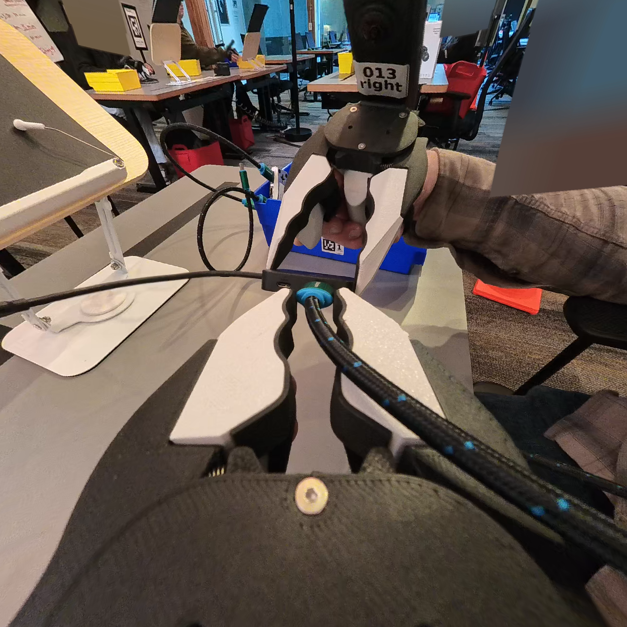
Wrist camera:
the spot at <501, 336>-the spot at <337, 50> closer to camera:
The spot at <501, 336>
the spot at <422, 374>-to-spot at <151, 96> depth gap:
1.7 m
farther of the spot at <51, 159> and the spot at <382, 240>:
The spot at <51, 159>
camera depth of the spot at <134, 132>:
2.1 m
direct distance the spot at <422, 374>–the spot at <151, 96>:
2.5 m
